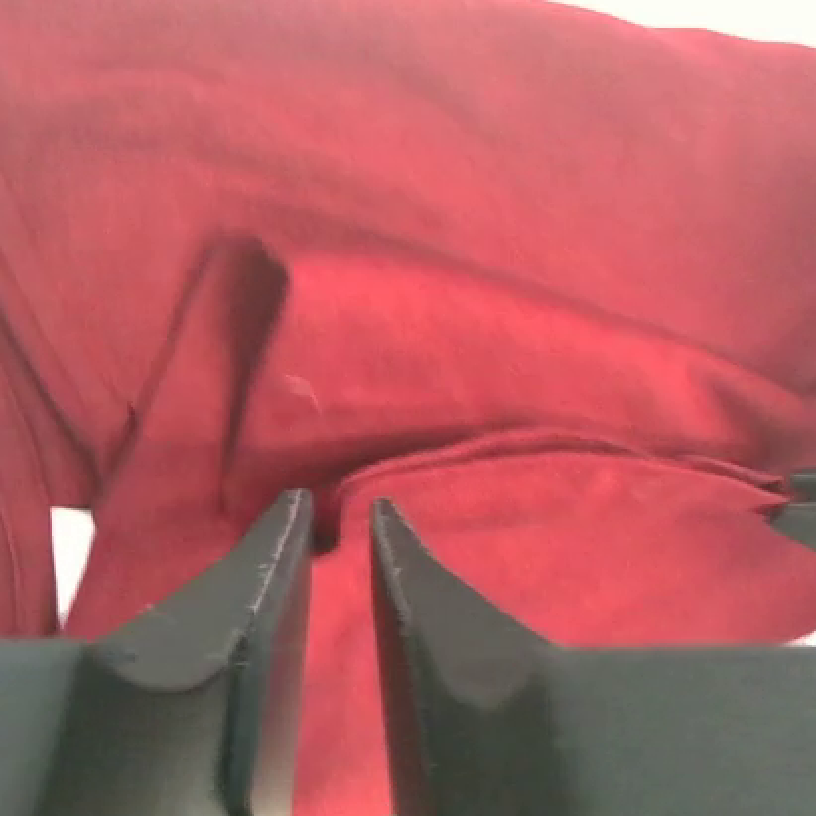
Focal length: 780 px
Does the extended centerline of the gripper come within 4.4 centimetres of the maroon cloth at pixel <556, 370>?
no
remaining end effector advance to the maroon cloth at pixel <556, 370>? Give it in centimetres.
It's 6 centimetres.
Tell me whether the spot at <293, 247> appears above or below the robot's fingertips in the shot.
In the shot, the spot at <293, 247> is above the robot's fingertips.
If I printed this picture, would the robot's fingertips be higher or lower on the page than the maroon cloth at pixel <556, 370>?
In the picture, the robot's fingertips appear lower than the maroon cloth at pixel <556, 370>.
